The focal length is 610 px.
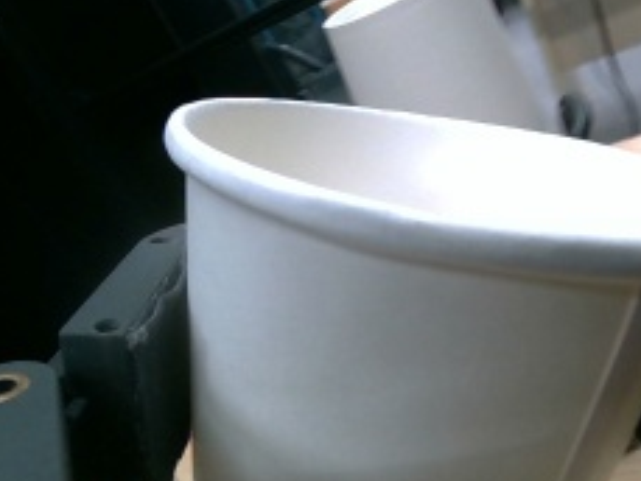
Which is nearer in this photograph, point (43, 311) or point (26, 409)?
point (26, 409)

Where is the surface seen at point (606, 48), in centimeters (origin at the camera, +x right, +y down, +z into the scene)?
(65.9, -44.3, 135.9)

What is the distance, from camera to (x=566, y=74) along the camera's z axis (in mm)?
1421

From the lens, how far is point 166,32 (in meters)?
1.28

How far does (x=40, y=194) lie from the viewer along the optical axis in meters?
1.40

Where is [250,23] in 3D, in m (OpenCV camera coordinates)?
(-0.135, -0.423, 1.184)

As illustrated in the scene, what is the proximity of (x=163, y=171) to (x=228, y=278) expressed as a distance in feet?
4.93

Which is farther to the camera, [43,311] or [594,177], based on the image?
[43,311]

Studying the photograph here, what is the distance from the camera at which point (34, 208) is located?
54.42 inches

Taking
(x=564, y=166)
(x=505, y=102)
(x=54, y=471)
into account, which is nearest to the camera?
(x=54, y=471)

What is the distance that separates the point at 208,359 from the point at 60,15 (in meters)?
1.45

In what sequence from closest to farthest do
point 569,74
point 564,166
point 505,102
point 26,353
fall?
point 564,166
point 505,102
point 26,353
point 569,74

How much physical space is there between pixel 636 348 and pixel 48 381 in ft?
0.20

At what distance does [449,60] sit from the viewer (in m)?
0.19

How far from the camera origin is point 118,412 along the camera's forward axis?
0.07 m

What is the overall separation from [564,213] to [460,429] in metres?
0.05

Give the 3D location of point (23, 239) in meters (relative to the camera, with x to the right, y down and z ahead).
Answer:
(-0.639, -0.004, 1.345)

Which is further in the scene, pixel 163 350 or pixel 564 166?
pixel 564 166

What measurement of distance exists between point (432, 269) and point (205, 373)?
0.04m

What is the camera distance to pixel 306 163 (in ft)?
0.36

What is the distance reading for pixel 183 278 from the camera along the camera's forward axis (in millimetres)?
84

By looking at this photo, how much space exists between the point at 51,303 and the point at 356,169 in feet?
4.58

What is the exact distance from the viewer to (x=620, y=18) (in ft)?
4.31
